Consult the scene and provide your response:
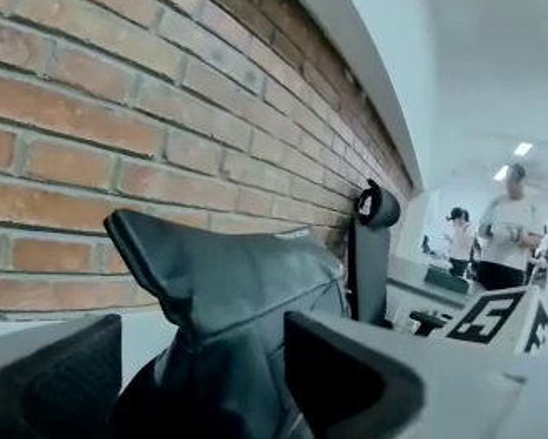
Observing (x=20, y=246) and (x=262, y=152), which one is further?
(x=262, y=152)

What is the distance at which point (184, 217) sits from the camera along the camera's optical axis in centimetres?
39.1

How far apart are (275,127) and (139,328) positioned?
18.69 inches

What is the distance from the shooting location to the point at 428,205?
2.46m

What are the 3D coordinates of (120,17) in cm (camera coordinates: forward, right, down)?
(22.1, -18.2, -26.2)

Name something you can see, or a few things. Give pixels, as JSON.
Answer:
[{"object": "bag", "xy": [227, 293]}]

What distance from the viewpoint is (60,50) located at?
0.18 m

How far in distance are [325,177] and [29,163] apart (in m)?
0.73

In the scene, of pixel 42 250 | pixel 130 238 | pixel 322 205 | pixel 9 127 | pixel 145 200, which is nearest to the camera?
pixel 130 238

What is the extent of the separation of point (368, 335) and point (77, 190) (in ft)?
1.05

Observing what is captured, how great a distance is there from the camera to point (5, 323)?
0.19 metres

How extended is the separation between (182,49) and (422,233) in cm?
272.7

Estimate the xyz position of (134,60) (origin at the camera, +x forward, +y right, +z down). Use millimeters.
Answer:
(255, -174, -211)

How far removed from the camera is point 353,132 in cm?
90.7

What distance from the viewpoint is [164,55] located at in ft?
0.94

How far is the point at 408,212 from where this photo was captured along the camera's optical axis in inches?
98.84

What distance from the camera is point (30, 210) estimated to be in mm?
201

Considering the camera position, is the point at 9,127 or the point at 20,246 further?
the point at 20,246
